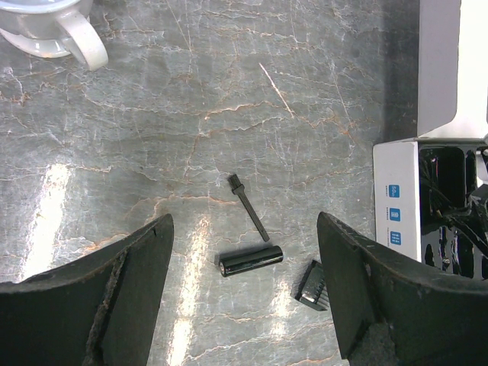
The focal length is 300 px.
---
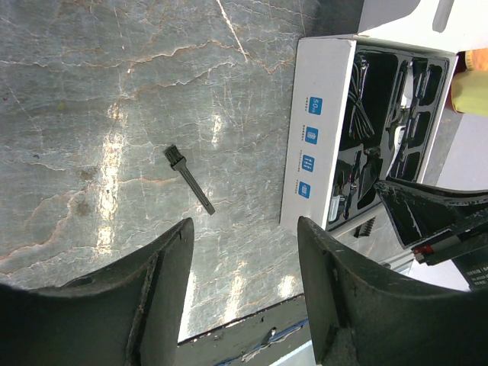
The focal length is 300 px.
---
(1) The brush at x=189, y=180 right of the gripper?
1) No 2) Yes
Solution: 1
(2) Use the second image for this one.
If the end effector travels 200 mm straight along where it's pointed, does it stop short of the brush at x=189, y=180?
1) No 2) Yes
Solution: 1
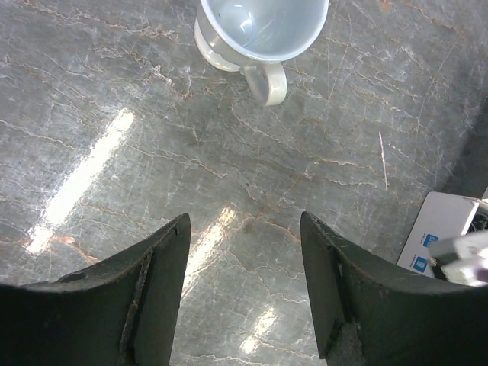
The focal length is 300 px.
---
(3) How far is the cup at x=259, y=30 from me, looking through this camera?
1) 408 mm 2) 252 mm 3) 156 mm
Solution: 2
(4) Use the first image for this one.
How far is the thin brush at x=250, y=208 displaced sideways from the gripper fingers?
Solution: 4 mm right
